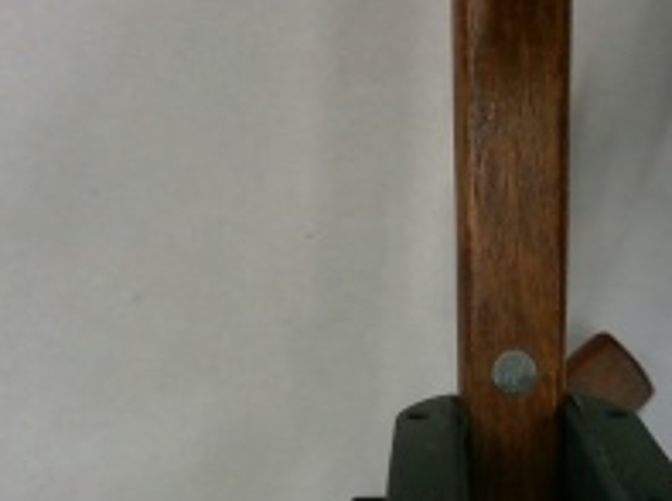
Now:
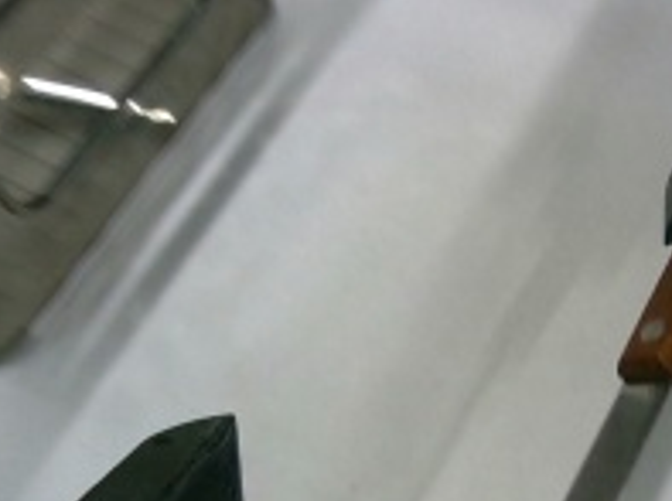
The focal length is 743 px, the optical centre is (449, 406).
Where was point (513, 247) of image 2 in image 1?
out of view
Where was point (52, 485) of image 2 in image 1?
out of view
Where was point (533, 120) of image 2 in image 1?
out of view
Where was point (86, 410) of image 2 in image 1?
out of view
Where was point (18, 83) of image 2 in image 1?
out of view
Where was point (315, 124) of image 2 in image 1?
out of view
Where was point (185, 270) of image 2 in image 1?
out of view
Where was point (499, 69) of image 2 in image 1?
out of view
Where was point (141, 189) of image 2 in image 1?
out of view
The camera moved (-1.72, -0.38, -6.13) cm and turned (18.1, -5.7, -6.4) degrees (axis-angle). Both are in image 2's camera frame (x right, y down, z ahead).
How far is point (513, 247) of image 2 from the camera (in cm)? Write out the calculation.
In image 1: out of view, so can't triangulate
Depth ~ 22.6 cm
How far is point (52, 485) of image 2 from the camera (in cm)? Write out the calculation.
In image 1: out of view, so can't triangulate
Depth ~ 19.5 cm
